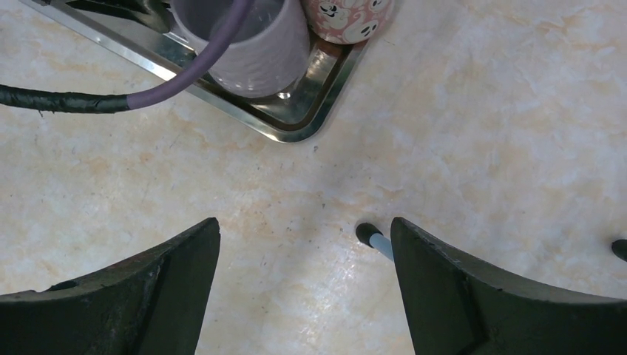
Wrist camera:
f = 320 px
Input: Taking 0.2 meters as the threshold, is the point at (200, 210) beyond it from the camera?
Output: Yes
